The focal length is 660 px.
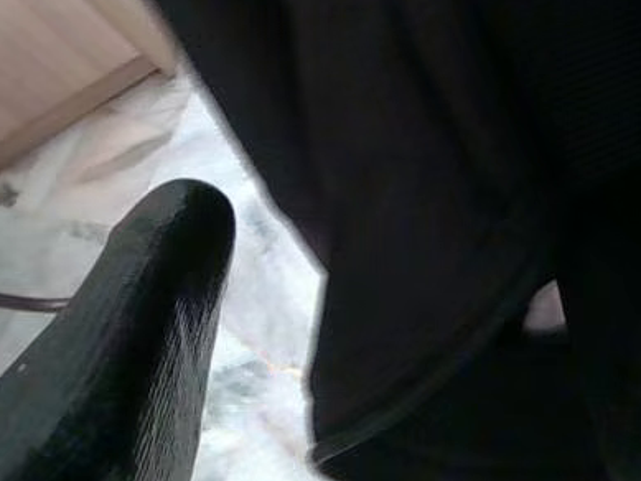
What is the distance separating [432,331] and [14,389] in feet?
0.159

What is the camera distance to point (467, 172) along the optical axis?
0.079 m

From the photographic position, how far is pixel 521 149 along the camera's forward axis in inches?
2.98

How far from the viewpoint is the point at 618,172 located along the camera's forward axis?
0.241 feet

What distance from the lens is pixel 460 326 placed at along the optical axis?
0.083 m

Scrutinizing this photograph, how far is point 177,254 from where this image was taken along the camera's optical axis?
84 mm

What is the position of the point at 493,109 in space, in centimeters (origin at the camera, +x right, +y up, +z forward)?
(2.0, 1.5, 7.5)

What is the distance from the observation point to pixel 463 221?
81mm

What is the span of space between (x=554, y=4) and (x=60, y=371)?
0.199ft

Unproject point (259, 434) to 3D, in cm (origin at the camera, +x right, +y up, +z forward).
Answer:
(-7.9, -25.3, 89.7)

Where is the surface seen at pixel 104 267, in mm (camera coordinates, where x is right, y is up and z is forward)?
(-25, -3, 79)

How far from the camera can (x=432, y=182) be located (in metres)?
0.082

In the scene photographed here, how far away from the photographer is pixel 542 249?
0.078m

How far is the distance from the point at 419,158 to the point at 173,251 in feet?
0.107

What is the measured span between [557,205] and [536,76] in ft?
0.050

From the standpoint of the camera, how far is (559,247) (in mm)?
78
